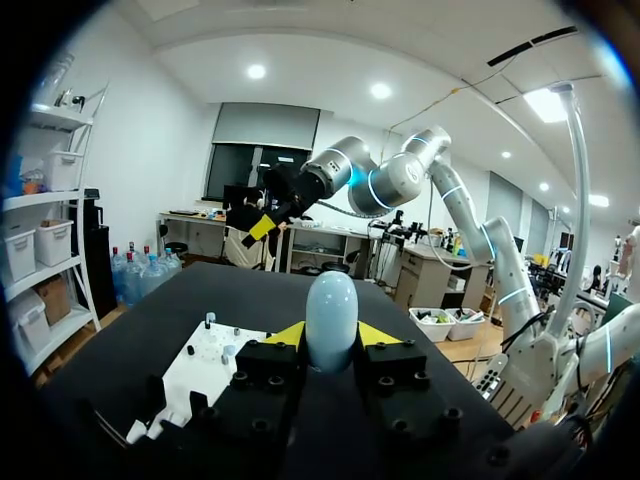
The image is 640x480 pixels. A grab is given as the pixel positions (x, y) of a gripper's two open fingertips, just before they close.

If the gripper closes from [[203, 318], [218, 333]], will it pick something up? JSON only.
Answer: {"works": true}

